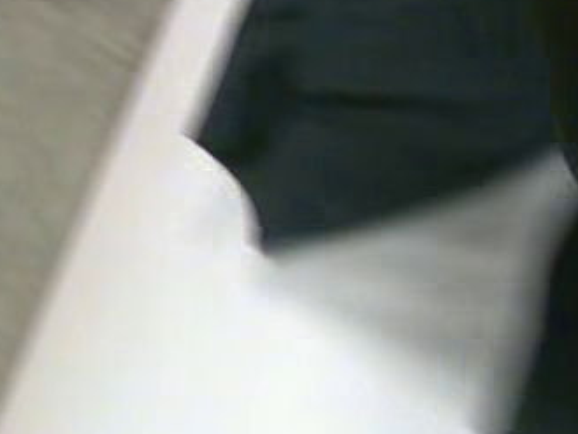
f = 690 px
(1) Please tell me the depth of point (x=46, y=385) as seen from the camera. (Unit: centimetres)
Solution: In camera coordinates, point (x=46, y=385) has a depth of 62.8 centimetres.
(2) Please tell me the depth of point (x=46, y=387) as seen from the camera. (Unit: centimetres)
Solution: In camera coordinates, point (x=46, y=387) has a depth of 62.6 centimetres.
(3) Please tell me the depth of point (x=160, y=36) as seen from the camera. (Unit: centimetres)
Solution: In camera coordinates, point (x=160, y=36) has a depth of 73.0 centimetres.
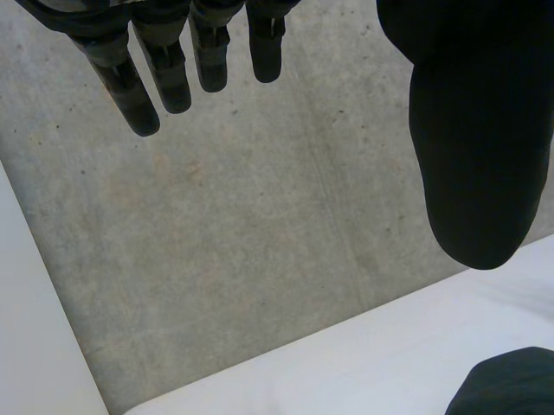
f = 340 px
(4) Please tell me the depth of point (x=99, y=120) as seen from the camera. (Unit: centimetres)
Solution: In camera coordinates, point (x=99, y=120) has a depth of 63.1 centimetres.
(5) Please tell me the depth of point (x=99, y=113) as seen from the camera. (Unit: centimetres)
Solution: In camera coordinates, point (x=99, y=113) has a depth of 63.0 centimetres.
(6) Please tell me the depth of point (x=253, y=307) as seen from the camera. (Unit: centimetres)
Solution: In camera coordinates, point (x=253, y=307) has a depth of 70.4 centimetres.
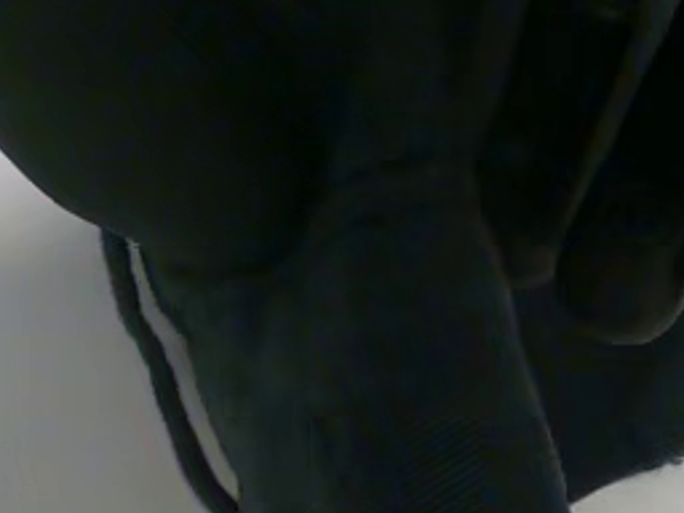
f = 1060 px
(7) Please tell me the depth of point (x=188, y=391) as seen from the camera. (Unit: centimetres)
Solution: In camera coordinates, point (x=188, y=391) has a depth of 15.5 centimetres.
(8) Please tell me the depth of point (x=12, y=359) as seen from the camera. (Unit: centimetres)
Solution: In camera coordinates, point (x=12, y=359) has a depth of 15.1 centimetres.
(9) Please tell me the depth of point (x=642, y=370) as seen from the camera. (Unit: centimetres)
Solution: In camera coordinates, point (x=642, y=370) has a depth of 17.5 centimetres.
